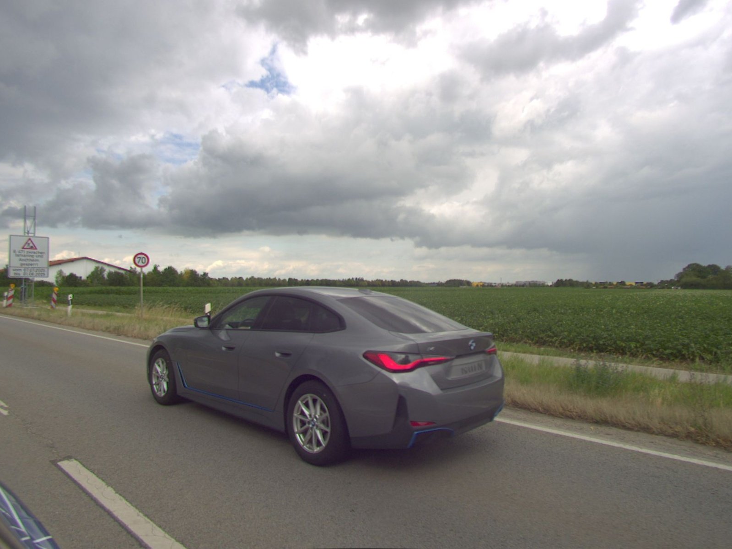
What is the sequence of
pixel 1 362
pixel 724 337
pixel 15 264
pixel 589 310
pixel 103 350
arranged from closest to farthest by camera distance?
1. pixel 1 362
2. pixel 103 350
3. pixel 724 337
4. pixel 589 310
5. pixel 15 264

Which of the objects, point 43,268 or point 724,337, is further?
point 43,268

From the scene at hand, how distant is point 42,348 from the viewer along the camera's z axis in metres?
11.0

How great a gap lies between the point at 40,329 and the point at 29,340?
4.49m

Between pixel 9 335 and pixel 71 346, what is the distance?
4.73 m

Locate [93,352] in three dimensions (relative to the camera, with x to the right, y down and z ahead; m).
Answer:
(-6.41, 1.77, 10.77)

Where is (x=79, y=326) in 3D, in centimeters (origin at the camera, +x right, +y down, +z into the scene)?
(-1056, 187, 1685)

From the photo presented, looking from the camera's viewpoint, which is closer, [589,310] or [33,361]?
[33,361]

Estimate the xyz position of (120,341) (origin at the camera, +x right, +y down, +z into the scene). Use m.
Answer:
(-6.88, 1.83, 12.80)

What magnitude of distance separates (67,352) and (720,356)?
14.9 metres

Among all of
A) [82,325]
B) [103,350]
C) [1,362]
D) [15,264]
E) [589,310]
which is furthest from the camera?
[15,264]

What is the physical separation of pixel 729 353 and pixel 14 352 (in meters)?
16.1

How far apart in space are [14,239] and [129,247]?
15.1 m

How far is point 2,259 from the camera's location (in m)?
26.9

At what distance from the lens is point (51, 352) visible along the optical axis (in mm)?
10574

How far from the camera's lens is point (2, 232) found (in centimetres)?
2692

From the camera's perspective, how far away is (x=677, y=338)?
37.5 feet

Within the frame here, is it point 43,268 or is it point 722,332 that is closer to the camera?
point 722,332

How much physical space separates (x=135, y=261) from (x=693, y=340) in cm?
1840

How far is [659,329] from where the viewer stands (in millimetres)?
12087

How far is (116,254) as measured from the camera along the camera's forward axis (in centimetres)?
1750

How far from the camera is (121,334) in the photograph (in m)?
14.2

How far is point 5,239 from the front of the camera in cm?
2715
